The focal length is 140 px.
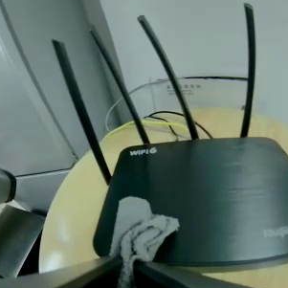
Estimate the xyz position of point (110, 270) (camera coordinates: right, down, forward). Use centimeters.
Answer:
(-2.0, 7.8, 6.7)

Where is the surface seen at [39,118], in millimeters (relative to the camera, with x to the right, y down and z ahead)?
(-224, -68, 278)

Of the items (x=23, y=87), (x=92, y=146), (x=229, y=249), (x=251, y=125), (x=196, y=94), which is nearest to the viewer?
(x=229, y=249)

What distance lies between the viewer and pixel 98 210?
193 mm

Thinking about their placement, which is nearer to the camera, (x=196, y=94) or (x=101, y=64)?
(x=196, y=94)

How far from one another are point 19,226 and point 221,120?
843 mm

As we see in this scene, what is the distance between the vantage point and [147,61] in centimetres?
46.3

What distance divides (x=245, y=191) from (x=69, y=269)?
170 mm

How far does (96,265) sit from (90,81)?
626 mm

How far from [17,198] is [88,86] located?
0.608 m

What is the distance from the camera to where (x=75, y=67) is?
0.466 m

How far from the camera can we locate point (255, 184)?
5.36 inches

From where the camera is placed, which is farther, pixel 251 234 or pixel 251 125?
pixel 251 125

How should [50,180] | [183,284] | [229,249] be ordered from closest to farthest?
[183,284], [229,249], [50,180]

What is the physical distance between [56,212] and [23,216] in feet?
1.694

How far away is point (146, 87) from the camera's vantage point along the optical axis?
51.3 cm

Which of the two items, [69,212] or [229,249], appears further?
[69,212]

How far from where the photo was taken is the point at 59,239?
15.6 cm

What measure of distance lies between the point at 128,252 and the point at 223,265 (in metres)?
0.077

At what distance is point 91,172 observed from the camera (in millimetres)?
274

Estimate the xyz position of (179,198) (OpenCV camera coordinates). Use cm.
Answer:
(3.7, 5.4, 13.9)

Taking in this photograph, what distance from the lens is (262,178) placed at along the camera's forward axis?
14.0 cm

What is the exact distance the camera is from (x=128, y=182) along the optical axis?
0.172 metres
